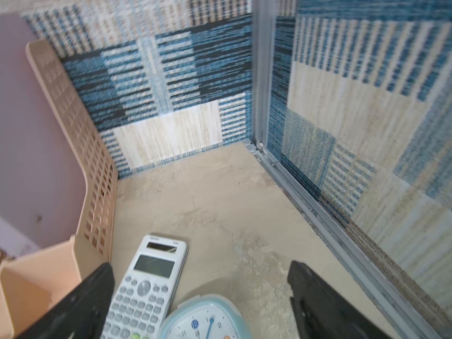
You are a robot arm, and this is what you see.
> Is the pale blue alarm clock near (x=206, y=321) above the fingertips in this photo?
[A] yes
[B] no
B
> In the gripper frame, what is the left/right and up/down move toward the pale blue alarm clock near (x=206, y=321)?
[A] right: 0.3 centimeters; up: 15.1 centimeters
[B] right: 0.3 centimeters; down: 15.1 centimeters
B
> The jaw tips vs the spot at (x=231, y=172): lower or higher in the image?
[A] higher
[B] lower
B
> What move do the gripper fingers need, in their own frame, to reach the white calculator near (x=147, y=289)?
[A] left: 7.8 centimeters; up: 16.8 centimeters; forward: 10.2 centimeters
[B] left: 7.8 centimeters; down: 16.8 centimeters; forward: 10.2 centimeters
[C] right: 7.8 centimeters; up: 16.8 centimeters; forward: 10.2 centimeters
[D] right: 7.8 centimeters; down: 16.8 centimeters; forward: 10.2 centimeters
B
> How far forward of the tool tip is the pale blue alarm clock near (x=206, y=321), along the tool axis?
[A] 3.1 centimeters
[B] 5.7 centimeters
B
